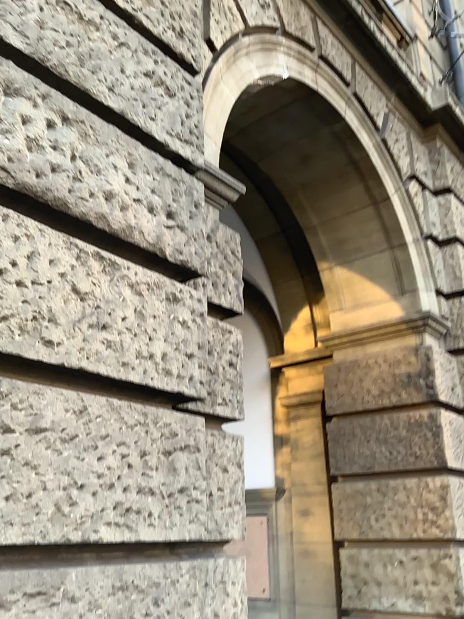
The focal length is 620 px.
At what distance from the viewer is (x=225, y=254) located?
2937 millimetres

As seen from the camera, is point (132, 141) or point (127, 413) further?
point (132, 141)

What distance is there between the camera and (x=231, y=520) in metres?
2.52

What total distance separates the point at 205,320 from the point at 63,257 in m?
0.75

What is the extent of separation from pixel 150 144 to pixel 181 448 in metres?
1.19

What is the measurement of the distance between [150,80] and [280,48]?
1756mm

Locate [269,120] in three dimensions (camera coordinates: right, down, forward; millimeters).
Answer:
(276, -1410, 4660)

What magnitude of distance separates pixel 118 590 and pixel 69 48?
1.82 metres

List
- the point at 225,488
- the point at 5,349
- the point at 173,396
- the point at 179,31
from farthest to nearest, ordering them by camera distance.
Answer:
the point at 179,31
the point at 225,488
the point at 173,396
the point at 5,349

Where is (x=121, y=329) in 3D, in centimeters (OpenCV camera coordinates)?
(-37, 7, 207)

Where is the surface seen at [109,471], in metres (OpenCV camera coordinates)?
(-0.38, 0.51, 1.90)

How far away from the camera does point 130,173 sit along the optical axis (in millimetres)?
2288

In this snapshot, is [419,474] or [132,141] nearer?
[132,141]

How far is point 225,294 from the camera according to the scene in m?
2.84

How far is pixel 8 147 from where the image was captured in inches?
73.6

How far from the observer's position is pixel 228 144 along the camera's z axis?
494 cm

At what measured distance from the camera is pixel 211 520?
229cm

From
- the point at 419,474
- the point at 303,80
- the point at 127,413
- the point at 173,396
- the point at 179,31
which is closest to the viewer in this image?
the point at 127,413

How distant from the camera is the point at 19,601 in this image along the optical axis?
1.56 metres

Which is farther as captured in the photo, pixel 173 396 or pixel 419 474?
pixel 419 474

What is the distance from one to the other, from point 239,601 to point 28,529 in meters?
1.21

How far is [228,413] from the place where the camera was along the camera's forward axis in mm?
2678

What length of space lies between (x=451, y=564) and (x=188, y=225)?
341cm
